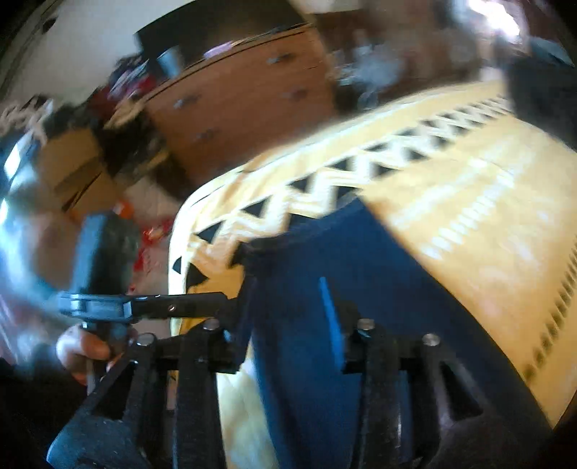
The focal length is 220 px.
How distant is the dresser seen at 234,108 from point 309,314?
About 85.9 cm
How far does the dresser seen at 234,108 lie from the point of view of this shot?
About 79.7 cm
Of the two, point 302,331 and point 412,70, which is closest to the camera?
Point 302,331
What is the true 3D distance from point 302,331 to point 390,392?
About 17.3 cm
